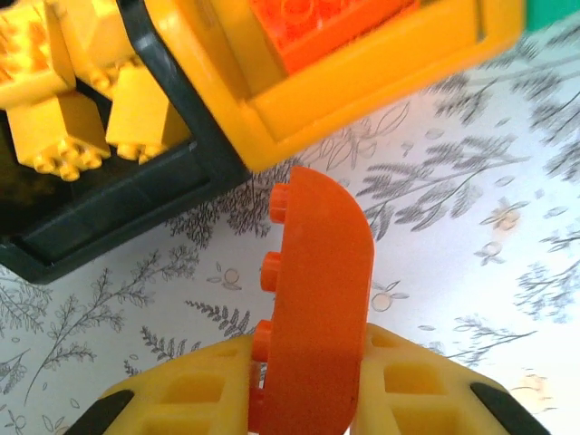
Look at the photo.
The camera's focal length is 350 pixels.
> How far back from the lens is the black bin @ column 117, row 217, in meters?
0.155 meters
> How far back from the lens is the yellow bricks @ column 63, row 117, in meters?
0.176 meters
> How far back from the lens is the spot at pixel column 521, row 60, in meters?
0.161 meters
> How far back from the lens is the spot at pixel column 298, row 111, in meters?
0.138 meters
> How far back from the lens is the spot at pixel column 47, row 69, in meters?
0.158 meters
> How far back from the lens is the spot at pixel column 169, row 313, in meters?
0.182 meters
